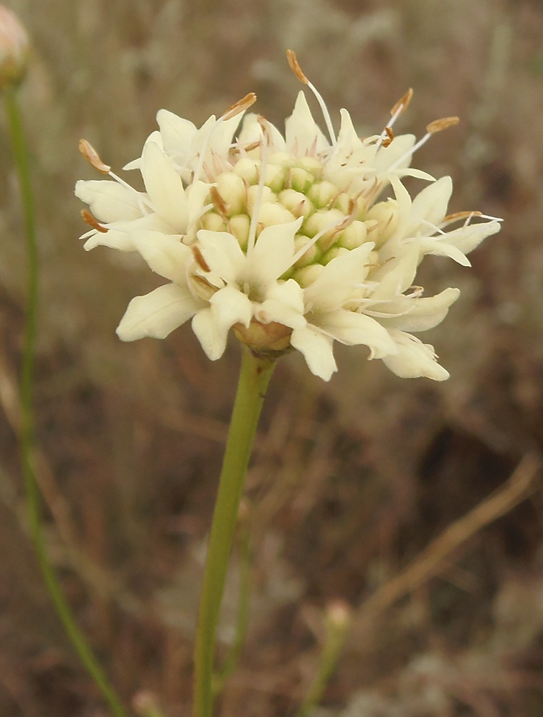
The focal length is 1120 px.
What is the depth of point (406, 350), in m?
0.09
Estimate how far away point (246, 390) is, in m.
0.09
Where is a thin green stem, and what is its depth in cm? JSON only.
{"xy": [241, 613], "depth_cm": 12.5}
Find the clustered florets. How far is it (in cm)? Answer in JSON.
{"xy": [285, 237], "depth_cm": 8.1}
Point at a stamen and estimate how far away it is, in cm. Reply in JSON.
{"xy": [260, 186], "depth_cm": 8.4}
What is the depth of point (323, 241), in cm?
8.7
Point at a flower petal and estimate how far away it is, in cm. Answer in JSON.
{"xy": [164, 187], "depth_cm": 8.6}
